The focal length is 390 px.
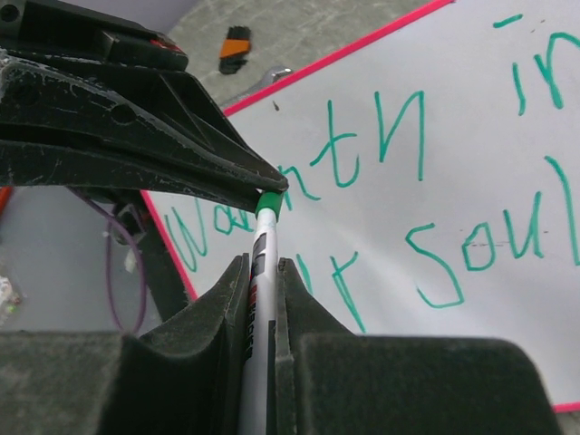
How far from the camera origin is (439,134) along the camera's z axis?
263 millimetres

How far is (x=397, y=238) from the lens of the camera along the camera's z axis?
289 mm

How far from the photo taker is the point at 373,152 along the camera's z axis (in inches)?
10.94

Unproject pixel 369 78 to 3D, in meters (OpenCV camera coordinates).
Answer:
(0.053, -0.094, 0.266)

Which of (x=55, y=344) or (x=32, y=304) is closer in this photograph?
(x=55, y=344)

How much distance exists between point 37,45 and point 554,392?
1.217ft

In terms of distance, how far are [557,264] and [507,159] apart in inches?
3.09

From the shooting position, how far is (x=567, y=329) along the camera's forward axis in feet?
0.894

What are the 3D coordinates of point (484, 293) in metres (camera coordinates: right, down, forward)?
(0.138, 0.054, 0.282)

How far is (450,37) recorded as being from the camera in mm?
246

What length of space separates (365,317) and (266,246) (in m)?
0.188

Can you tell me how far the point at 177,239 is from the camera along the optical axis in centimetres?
34.4

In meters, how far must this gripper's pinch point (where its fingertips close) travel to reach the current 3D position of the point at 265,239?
0.012

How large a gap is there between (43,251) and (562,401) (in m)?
0.750

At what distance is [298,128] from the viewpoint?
0.945 ft

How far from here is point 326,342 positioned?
0.120 feet

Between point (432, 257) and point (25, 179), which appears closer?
point (25, 179)

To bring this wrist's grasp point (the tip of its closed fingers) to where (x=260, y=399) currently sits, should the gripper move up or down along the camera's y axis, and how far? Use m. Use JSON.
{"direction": "down", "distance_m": 0.022}

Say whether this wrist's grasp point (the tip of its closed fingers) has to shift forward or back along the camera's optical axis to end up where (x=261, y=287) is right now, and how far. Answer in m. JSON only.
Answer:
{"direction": "back", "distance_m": 0.025}

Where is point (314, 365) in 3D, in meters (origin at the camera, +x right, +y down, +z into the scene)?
(0.002, 0.014, 0.037)

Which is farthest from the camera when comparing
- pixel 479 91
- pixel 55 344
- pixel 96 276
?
pixel 96 276

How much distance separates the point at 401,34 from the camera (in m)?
0.253

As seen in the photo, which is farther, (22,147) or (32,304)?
(32,304)

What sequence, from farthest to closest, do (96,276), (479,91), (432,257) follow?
(96,276), (432,257), (479,91)

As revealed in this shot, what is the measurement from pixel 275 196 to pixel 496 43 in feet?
0.566

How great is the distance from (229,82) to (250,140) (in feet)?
1.012

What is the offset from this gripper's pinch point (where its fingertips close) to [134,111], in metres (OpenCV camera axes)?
(-0.051, -0.059, 0.001)
